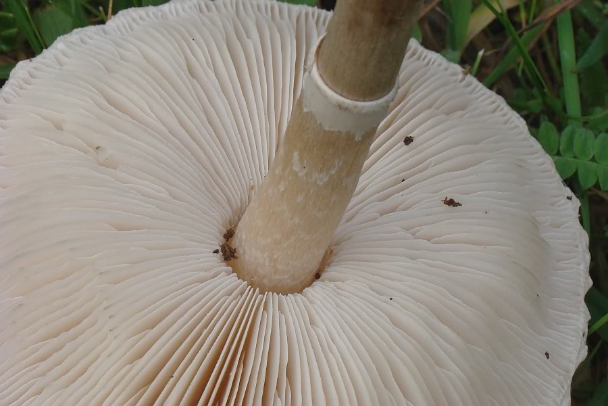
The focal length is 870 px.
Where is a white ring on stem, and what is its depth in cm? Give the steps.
Pixel: (338, 104)
Opposite edges: (303, 80), (377, 124)
Size in the image = √((377 − 303)² + (124 − 80)²) = 86 px
True size ≈ 1.3 cm
Depth = focal length × true size ÷ size in the image = 870 × 1.3 ÷ 86 = 13.2 cm
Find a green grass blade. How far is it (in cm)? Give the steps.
Pixel: (568, 63)
Opposite edges: (563, 12), (575, 116)
Size in the image = √((575 − 563)² + (116 − 12)²) = 105 px
True size ≈ 2.5 cm
Depth = focal length × true size ÷ size in the image = 870 × 2.5 ÷ 105 = 20.7 cm
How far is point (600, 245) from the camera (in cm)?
20.6
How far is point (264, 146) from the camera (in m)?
0.162
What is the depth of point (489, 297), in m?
0.145
